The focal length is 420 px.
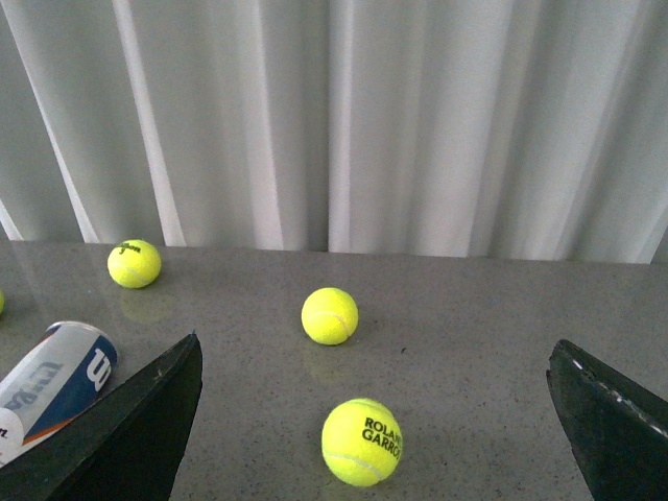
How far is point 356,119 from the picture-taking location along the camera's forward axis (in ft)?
1.89

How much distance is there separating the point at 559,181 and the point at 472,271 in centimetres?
18.7

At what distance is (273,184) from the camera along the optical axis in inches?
25.12

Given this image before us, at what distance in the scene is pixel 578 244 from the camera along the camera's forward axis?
2.307 ft

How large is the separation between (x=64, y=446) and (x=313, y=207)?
0.64 meters

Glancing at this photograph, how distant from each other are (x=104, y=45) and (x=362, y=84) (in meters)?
0.36

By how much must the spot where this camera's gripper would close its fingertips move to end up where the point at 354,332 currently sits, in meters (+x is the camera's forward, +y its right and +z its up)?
(0.424, 0.017, -0.075)

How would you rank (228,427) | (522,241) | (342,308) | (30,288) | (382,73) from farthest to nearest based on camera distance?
(522,241), (30,288), (382,73), (342,308), (228,427)

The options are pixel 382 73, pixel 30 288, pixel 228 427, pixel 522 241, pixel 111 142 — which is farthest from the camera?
pixel 522 241

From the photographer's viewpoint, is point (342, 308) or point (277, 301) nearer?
point (342, 308)

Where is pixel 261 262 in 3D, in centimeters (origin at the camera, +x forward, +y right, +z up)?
(67.1, -11.8, -1.2)

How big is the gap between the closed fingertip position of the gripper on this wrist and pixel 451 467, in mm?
330

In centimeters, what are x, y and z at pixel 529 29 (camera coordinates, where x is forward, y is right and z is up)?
(52.7, 25.0, 28.9)

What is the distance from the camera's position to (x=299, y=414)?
415mm

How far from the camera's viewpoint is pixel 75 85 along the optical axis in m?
0.58

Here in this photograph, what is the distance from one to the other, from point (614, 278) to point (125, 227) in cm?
81.2

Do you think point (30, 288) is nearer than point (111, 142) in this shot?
Yes

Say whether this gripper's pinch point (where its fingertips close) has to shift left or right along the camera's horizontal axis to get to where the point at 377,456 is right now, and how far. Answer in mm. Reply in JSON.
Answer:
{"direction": "right", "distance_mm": 26}

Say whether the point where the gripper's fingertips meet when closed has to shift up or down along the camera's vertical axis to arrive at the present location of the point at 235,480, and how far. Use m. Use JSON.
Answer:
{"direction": "down", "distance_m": 0.171}

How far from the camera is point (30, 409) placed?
336 millimetres

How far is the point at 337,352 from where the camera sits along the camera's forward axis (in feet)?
1.62

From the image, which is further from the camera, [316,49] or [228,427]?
[316,49]

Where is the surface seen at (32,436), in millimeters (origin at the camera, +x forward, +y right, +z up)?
(326, -239, -144)

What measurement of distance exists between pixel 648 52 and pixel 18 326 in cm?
89.1

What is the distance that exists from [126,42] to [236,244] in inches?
13.49

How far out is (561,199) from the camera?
63.2 cm

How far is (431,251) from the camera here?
70.2 cm
